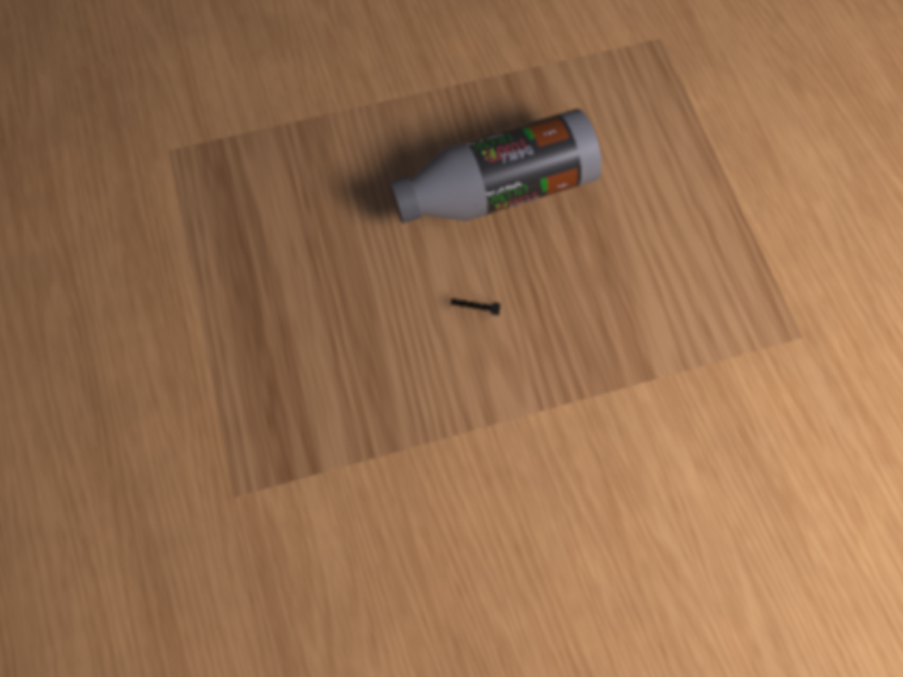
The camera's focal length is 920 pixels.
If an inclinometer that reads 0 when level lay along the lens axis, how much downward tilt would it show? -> Roughly 68°.
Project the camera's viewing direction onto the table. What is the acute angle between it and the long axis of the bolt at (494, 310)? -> Roughly 79°.
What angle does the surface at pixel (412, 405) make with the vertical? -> Roughly 90°.
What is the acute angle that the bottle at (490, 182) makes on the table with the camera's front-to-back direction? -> Roughly 71°.
